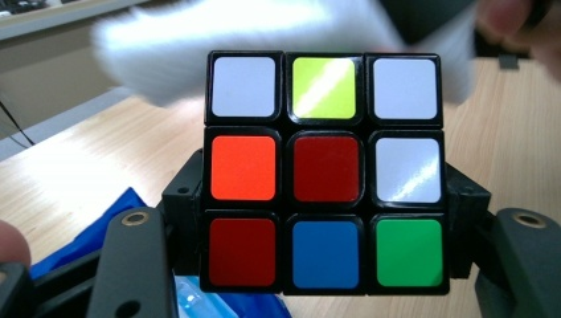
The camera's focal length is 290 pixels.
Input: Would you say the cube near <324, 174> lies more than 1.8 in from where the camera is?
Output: yes
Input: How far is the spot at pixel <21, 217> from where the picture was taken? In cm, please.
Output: 27.7 cm
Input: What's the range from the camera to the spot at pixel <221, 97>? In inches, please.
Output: 3.0 in
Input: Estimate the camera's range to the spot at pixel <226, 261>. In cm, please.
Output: 7.3 cm
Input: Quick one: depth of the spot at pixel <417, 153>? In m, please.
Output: 0.074 m
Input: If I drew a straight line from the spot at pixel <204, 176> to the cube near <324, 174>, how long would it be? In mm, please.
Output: 31 mm
